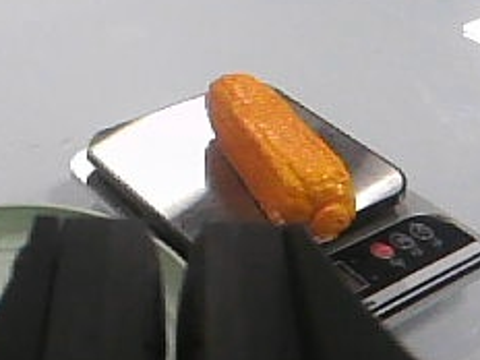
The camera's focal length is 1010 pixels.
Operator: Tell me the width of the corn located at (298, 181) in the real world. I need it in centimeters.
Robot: It measures about 4.3 cm.
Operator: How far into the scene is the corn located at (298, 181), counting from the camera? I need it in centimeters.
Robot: 48.5 cm from the camera.
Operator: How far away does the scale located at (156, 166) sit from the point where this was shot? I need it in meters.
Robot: About 0.554 m.
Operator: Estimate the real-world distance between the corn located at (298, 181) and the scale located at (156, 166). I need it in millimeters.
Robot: 98 mm or so.
